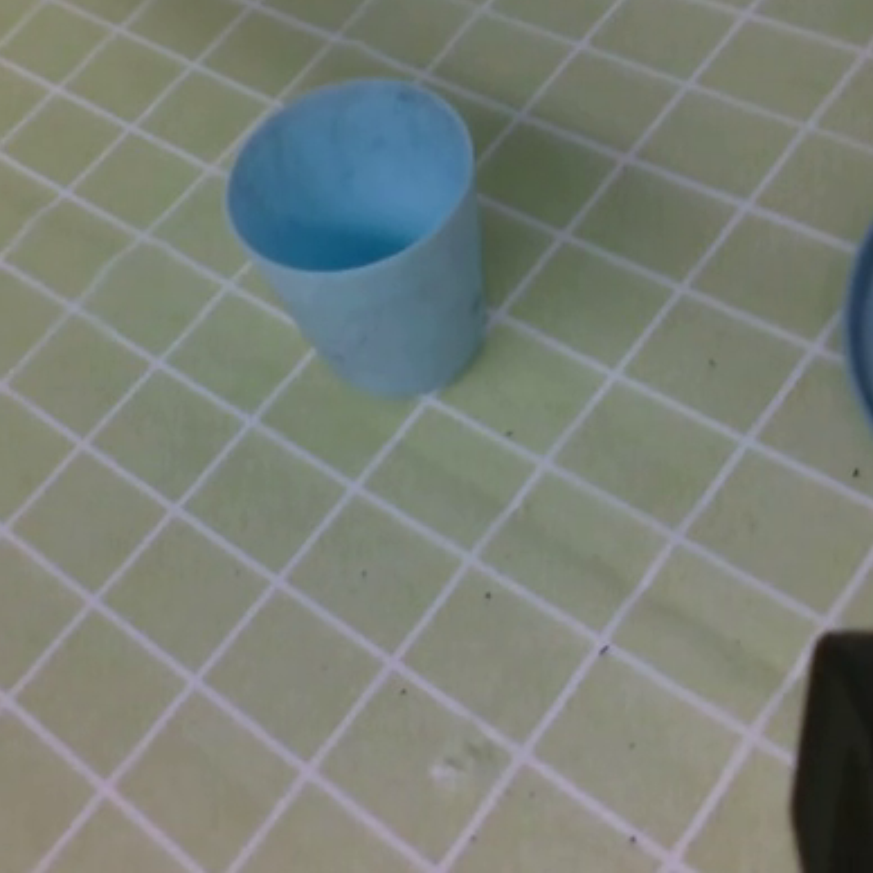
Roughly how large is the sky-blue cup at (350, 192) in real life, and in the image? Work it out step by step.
Real size ≈ 11.1 cm
Edges: (342, 85), (367, 390)
Size in the image = sqrt((367 - 342)^2 + (390 - 85)^2) = 306 px
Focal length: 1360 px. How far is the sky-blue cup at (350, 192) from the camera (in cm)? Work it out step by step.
Distance = focal length * real size / size in the image = 1360 * 11.1 / 306 = 49.3 cm
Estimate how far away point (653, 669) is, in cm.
41.6
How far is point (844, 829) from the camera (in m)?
0.10
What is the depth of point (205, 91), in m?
0.61
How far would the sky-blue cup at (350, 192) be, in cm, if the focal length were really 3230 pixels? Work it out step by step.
Distance = focal length * real size / size in the image = 3230 * 11.1 / 306 = 117.2 cm
